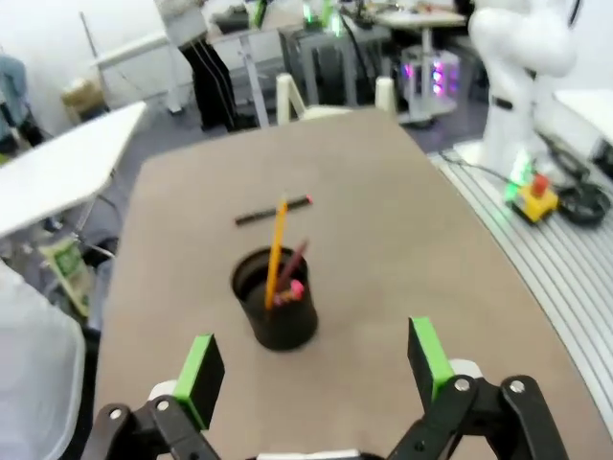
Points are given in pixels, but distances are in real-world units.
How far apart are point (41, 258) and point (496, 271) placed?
2994mm

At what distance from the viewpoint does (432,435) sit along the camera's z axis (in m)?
0.076

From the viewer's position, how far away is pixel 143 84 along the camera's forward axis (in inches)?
131.15

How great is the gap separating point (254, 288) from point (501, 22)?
0.680 m

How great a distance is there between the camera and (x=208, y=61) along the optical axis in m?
2.164

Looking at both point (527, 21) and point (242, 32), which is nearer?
point (527, 21)

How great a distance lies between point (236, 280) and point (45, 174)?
3.204 ft

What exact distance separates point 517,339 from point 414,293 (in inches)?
5.86

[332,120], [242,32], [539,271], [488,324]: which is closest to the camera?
[488,324]

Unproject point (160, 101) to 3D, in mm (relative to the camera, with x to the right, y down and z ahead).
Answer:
(-1669, -1564, 3502)

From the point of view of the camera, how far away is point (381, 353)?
381 mm

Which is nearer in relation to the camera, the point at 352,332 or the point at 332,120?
the point at 352,332

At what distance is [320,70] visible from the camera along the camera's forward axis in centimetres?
278.5

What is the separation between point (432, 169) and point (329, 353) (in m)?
0.396

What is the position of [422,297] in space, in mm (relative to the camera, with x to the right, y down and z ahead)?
(148, 75, 425)

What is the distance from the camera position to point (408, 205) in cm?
54.7

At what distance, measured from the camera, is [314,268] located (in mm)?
482

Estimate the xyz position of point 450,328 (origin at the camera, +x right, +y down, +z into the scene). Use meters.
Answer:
(0.174, 0.109, 0.388)

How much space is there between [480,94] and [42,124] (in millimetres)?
5187

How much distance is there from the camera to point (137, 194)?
681 mm

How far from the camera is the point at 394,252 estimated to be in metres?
0.483

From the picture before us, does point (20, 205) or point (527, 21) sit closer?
point (527, 21)

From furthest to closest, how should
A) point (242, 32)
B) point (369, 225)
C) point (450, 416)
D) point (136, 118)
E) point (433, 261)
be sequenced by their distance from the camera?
point (242, 32)
point (136, 118)
point (369, 225)
point (433, 261)
point (450, 416)
